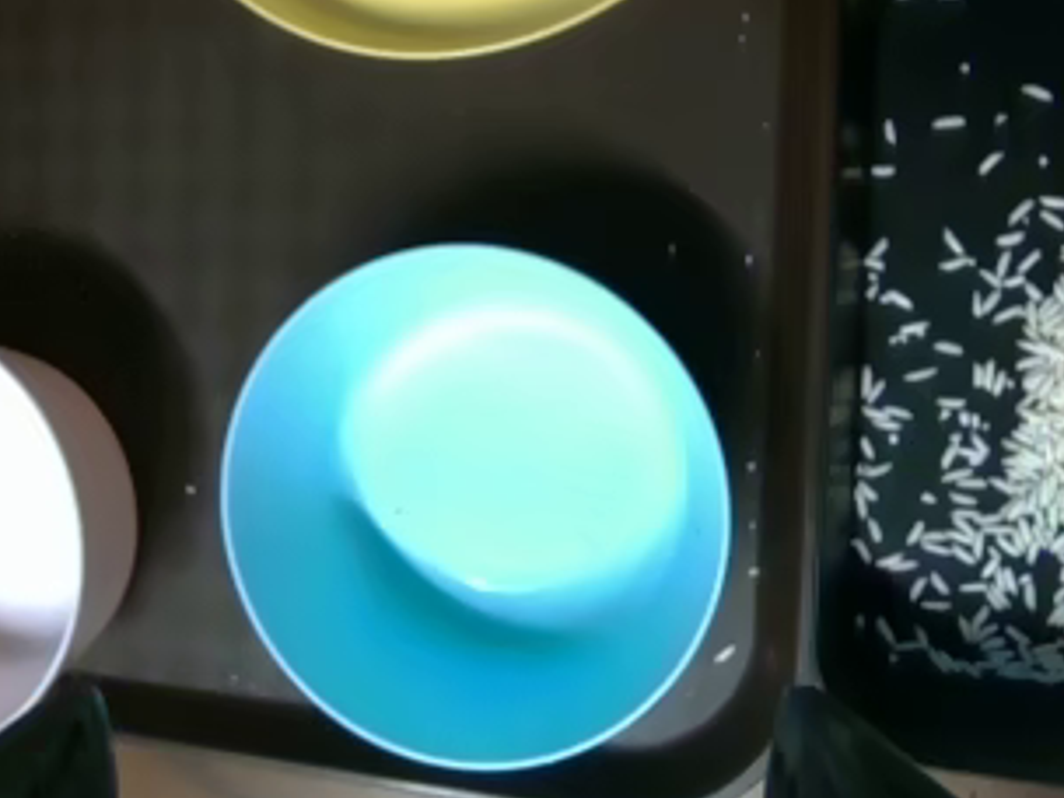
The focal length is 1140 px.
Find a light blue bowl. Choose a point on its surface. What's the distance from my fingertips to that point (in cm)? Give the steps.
Where the fingertips would meet: pixel (424, 786), depth ≈ 9.5 cm
Light blue bowl: pixel (474, 474), depth ≈ 30.0 cm
Forward = object depth - fingertip depth = 30.0 - 9.5 = 20.5 cm
Right of the fingertips ≈ 1.3 cm
Down from the fingertips ≈ -0.7 cm
Straight-line distance = √(forward² + right² + down²) = √(20.5² + 1.3² + (-0.7)²) = 20.6 cm
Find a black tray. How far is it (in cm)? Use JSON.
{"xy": [183, 162], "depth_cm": 32.8}
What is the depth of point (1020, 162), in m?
0.262
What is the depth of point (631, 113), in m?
0.288
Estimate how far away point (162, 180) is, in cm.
33.0
